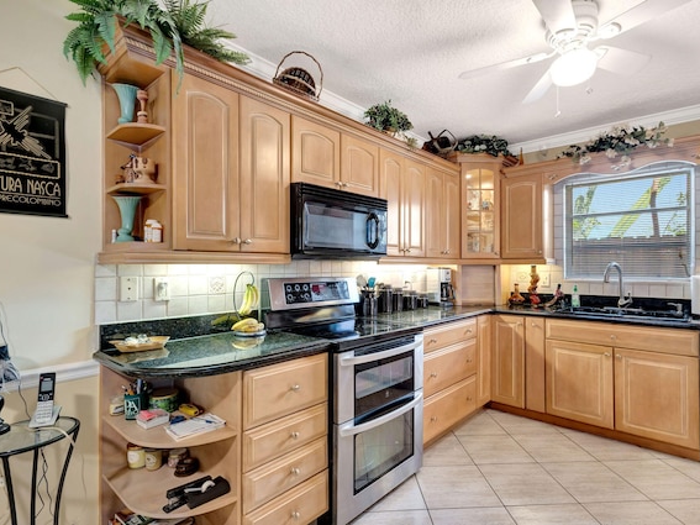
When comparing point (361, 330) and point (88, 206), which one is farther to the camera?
point (361, 330)

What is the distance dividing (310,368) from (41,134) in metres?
1.56

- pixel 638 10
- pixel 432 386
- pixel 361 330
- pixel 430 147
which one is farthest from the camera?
pixel 430 147

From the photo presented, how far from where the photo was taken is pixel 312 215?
2270mm

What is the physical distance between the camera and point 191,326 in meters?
2.13

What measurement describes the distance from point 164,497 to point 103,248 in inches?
44.6

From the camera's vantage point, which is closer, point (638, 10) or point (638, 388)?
point (638, 10)

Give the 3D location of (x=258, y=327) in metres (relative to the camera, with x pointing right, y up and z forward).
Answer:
(-0.50, -0.36, 2.12)

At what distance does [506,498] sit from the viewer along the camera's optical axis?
7.21 ft

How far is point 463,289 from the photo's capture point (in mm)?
3867

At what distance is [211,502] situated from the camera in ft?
5.12

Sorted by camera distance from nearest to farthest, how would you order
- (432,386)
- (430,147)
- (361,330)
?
(361,330), (432,386), (430,147)

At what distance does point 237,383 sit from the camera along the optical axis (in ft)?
5.24

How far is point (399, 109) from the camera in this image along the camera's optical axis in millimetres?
3157

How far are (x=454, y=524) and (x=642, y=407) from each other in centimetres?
178

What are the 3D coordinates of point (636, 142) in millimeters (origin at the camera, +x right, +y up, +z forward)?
(2351, 982, 3055)

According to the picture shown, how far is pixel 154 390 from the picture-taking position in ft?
6.27

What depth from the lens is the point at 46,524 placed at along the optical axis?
1687mm

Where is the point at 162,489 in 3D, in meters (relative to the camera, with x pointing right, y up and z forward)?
(-0.80, -0.97, 1.67)

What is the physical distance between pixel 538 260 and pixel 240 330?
9.32 ft

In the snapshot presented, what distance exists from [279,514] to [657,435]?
8.85 feet

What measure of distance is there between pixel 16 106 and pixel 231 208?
3.02 feet

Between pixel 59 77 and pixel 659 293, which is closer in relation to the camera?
pixel 59 77
